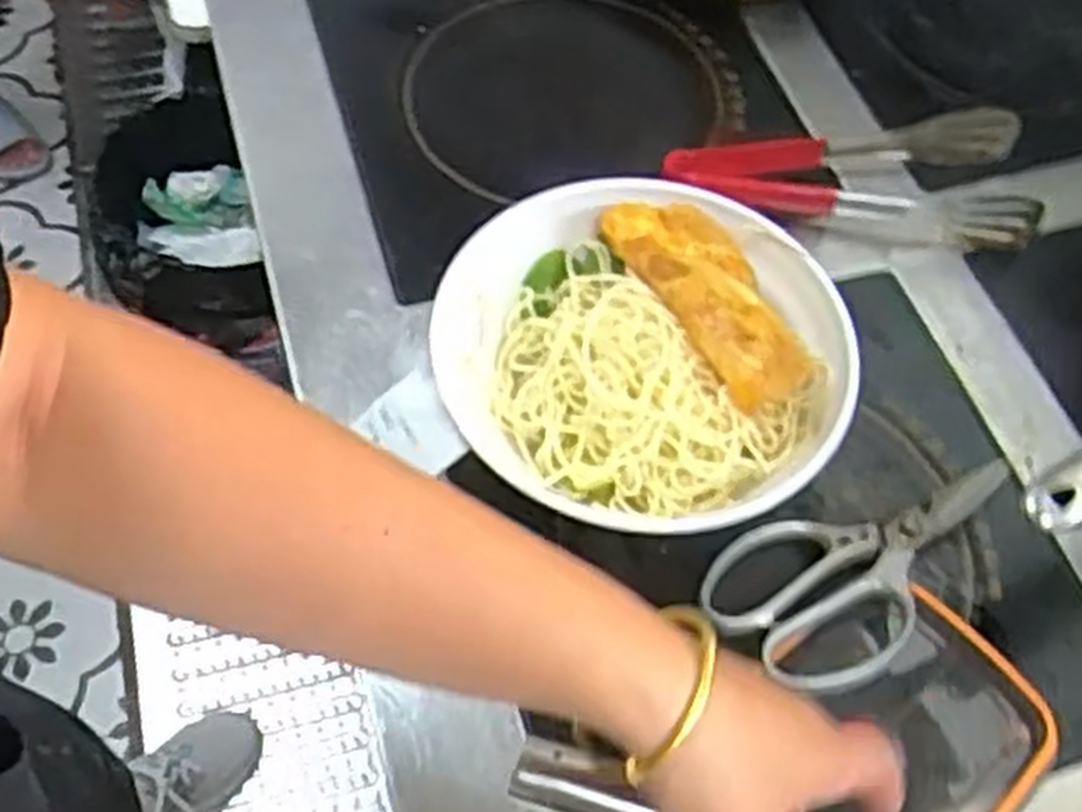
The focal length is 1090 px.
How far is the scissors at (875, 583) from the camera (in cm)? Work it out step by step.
Opposite edges: (712, 562), (1007, 479)
Actual size across the line of sight ≈ 16.1 cm
Size in the image = √((1007 - 712)² + (562 - 479)²) = 306 px
Distance = focal length · actual size / size in the image = 1090 · 16.1 / 306 = 57.3 cm
